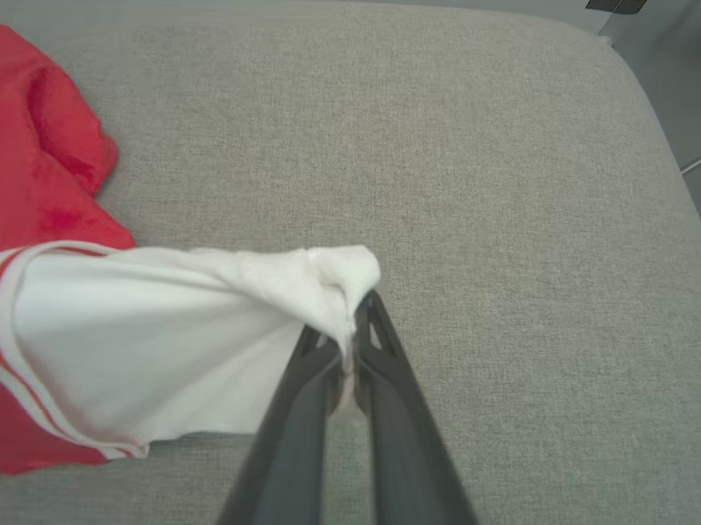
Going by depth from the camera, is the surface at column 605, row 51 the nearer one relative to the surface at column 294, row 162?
no
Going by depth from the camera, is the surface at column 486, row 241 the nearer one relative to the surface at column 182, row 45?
yes
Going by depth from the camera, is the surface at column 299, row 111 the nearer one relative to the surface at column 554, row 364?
no
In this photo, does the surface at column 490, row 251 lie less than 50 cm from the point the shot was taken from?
yes
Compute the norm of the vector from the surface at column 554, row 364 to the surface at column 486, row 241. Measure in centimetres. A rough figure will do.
approximately 8 cm
